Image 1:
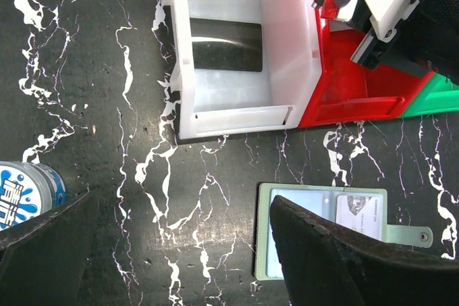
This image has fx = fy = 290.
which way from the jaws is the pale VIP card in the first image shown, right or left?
right

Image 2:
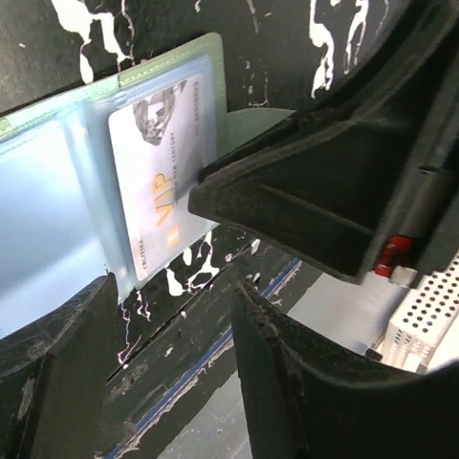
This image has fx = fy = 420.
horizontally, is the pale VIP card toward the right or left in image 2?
left

